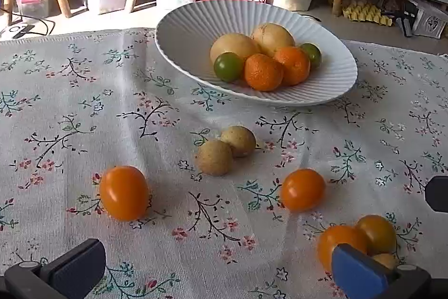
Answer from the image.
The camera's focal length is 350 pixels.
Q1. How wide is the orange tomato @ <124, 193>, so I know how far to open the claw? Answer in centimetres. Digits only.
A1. 3.2

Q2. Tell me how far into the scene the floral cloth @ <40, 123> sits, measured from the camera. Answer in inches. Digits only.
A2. 10.5

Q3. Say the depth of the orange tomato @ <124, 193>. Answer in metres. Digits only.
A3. 0.212

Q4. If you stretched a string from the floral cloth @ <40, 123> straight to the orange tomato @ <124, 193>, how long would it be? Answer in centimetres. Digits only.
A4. 11.8

